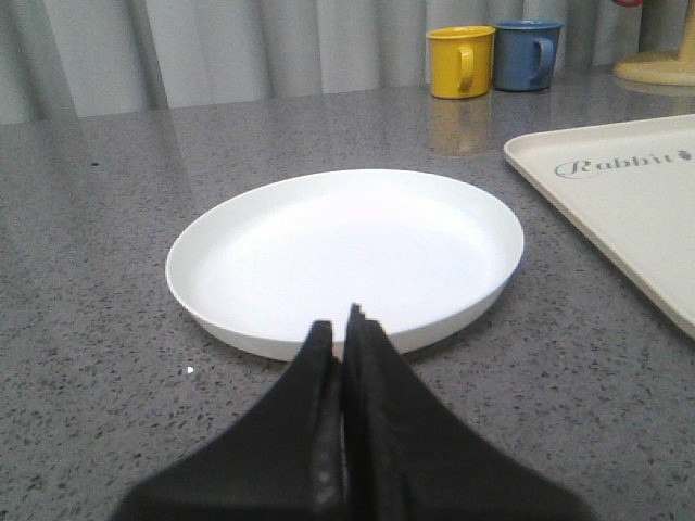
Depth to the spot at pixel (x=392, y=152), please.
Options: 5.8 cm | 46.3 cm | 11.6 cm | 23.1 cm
46.3 cm

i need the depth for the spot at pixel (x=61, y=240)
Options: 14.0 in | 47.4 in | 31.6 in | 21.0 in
14.0 in

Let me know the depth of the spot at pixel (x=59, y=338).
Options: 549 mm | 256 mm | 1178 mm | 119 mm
256 mm

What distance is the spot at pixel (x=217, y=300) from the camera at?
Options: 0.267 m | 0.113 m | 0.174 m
0.267 m

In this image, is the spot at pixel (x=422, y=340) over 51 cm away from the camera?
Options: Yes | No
No

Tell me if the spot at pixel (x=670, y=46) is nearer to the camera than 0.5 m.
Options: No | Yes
No

